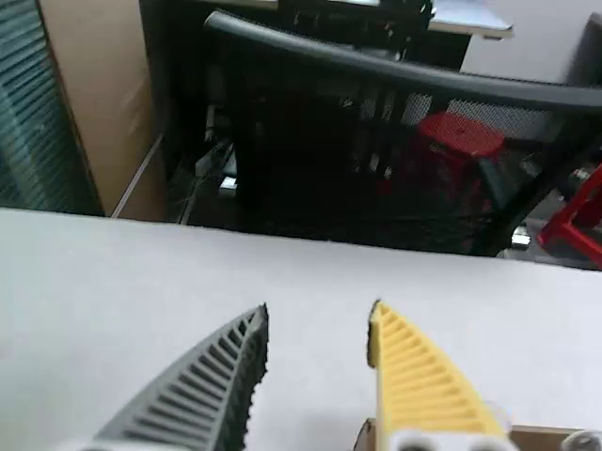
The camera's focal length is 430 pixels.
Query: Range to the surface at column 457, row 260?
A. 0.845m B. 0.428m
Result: B
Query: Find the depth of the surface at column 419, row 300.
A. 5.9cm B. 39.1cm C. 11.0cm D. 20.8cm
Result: B
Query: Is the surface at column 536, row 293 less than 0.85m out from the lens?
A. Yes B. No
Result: A
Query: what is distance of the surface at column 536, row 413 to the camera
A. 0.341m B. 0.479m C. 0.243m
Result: A
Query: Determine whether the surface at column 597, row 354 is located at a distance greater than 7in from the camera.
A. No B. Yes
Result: B
